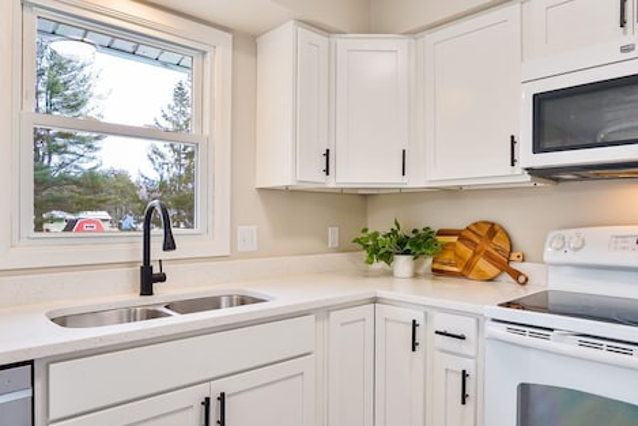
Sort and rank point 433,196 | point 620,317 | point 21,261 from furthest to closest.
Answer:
point 433,196
point 21,261
point 620,317

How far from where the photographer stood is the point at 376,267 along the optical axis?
2.72 meters

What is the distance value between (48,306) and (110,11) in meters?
1.17

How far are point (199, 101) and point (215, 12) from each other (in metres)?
0.39

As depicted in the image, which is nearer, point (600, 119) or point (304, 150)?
point (600, 119)

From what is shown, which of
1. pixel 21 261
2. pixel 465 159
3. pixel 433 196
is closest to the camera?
pixel 21 261

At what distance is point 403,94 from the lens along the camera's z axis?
90.3 inches

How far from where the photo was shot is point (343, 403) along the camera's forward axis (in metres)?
1.86

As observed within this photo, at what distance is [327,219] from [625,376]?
5.55 feet

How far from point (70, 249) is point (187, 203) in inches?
20.7

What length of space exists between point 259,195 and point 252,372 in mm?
1016

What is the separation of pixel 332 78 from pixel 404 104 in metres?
0.38

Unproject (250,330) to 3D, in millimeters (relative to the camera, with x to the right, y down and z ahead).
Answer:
(-225, 395, 1579)

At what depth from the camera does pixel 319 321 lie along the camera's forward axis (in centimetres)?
179

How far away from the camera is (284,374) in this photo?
1665mm

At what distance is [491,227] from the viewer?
2.23 metres

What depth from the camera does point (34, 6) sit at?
5.92 feet

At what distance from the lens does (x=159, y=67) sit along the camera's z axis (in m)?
2.15

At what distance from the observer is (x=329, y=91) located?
2.28 metres

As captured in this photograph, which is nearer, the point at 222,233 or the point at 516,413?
the point at 516,413

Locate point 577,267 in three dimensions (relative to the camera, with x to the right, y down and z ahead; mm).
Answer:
(1050, 221, 1796)

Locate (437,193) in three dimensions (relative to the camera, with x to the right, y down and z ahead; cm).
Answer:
(66, -10, 251)

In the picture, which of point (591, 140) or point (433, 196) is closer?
point (591, 140)
